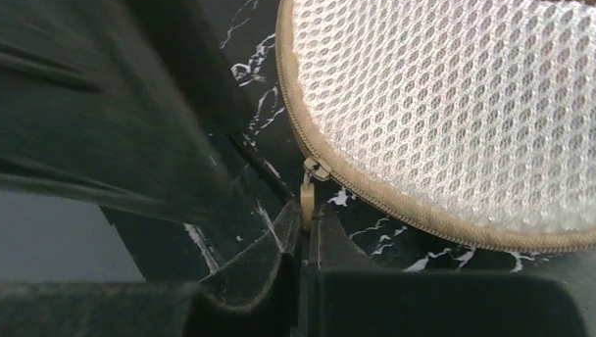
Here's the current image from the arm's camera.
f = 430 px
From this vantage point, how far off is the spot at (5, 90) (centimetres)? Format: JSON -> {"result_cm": 7.9}
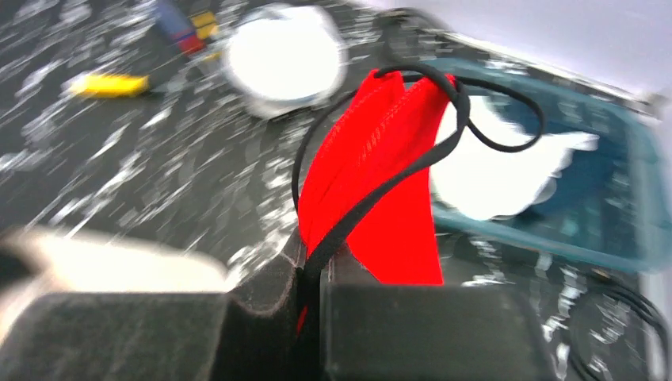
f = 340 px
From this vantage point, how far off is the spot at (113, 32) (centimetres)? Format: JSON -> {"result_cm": 52.2}
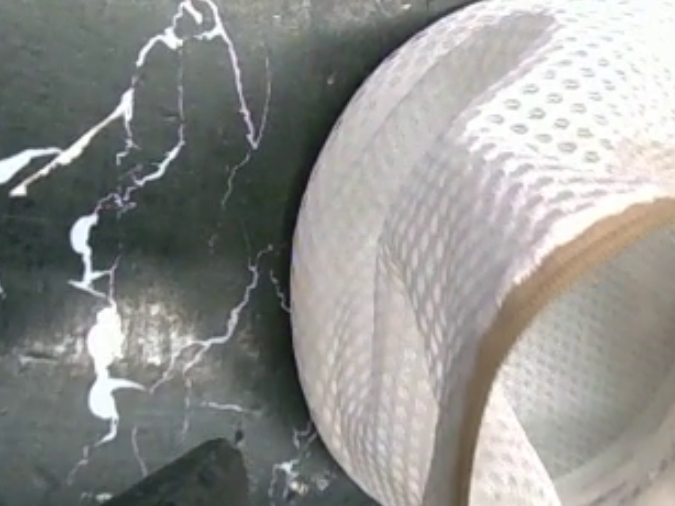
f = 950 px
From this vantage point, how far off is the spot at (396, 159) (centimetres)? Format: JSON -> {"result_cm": 23.0}
